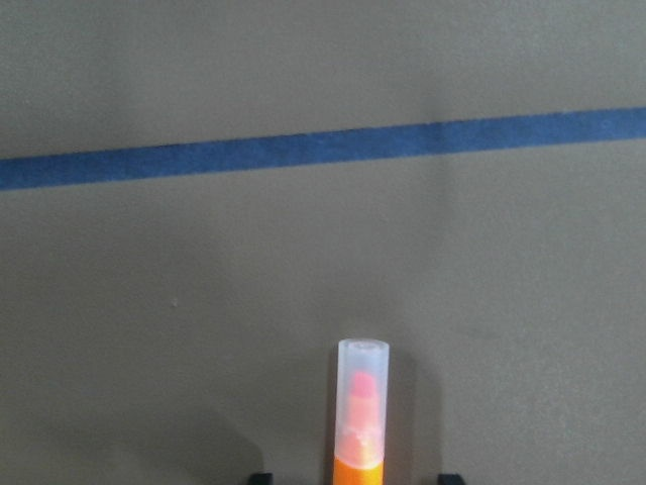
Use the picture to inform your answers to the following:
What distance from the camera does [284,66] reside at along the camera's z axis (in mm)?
147

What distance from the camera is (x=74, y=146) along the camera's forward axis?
0.15 metres

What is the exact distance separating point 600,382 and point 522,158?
0.08 meters

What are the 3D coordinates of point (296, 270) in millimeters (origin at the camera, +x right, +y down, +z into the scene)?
(-9, 8, 150)

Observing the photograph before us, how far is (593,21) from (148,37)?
139 millimetres

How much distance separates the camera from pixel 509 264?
0.491ft

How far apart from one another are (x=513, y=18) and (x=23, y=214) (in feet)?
0.55

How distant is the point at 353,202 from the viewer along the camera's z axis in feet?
0.49

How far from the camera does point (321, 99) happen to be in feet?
0.48

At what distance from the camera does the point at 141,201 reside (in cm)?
14.8

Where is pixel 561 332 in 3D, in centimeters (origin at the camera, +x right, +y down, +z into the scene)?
(7.6, 2.8, 15.1)

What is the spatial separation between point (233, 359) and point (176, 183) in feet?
0.19

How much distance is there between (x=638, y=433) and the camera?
152 millimetres

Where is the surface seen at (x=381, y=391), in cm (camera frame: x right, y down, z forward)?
(1.8, 4.5, 14.5)

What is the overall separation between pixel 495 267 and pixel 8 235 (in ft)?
0.51

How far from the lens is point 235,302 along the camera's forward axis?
15.0 cm

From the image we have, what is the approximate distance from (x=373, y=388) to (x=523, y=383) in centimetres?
4.9

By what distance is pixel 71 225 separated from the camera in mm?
149
